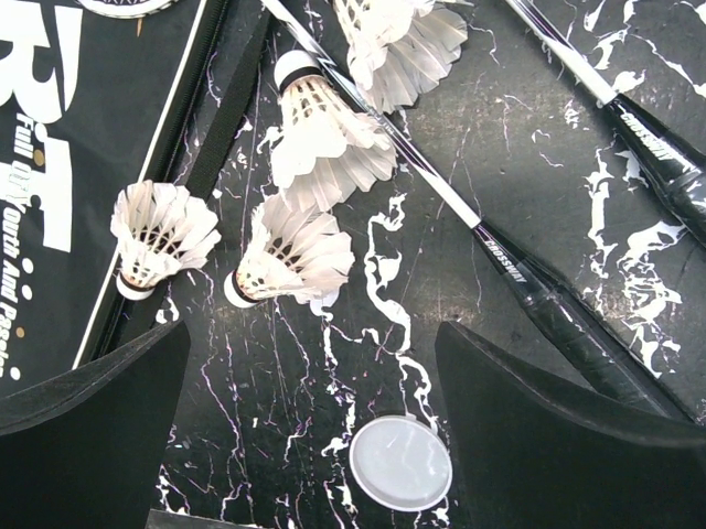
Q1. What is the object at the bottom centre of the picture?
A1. A round, whitish lid

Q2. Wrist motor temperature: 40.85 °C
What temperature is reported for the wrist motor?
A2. The reported wrist motor temperature is 40.85 °C.

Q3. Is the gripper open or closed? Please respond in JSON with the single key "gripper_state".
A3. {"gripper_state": "open"}

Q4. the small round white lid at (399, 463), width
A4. About 6.8 centimeters

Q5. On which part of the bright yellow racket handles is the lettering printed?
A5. The racket handles are black rather than bright yellow, and the white lettering is near the top of each handle.

